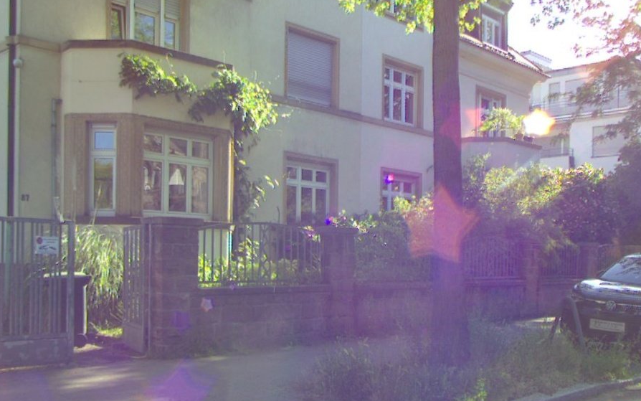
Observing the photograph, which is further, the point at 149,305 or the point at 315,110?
the point at 315,110

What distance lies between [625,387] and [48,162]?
1024cm

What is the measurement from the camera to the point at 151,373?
7.74 m

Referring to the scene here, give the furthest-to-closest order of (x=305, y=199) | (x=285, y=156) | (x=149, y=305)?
1. (x=305, y=199)
2. (x=285, y=156)
3. (x=149, y=305)

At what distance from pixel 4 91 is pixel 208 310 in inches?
266

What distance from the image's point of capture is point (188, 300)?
30.5ft

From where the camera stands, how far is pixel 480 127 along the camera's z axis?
2534 centimetres

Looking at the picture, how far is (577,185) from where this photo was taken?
2474cm

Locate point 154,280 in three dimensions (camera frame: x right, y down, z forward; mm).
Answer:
(-2191, 1009, 9177)

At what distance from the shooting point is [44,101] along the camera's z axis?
13.2m

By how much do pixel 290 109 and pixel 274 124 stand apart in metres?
0.73

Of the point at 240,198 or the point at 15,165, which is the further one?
the point at 240,198

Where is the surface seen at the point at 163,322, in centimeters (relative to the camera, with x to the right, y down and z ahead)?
(-204, 152, 901)

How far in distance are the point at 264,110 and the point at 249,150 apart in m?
1.31

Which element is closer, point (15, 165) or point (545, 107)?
point (15, 165)

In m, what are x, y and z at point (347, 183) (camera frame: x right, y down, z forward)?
(0.70, -0.43, 19.73)

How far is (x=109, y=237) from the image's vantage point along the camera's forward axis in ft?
42.4

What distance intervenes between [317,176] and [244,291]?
978 centimetres

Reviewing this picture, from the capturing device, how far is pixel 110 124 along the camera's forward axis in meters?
13.3

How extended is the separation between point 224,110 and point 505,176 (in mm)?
11982

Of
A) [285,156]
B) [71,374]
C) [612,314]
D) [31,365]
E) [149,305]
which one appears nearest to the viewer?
[71,374]

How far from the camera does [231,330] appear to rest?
9792 mm

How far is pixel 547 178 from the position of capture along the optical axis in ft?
83.2
